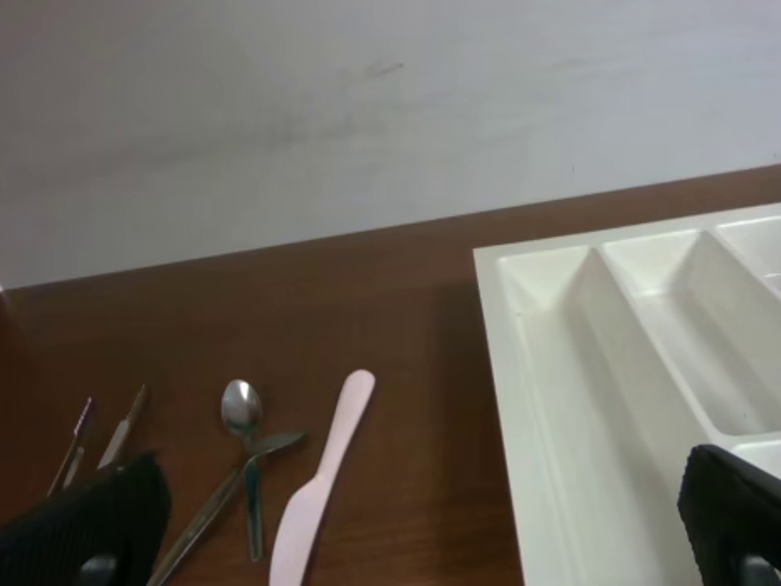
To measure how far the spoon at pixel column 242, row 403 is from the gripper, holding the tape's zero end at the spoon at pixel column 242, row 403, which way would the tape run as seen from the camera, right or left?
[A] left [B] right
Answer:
B
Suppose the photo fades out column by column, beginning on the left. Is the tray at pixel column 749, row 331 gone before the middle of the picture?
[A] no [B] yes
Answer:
A
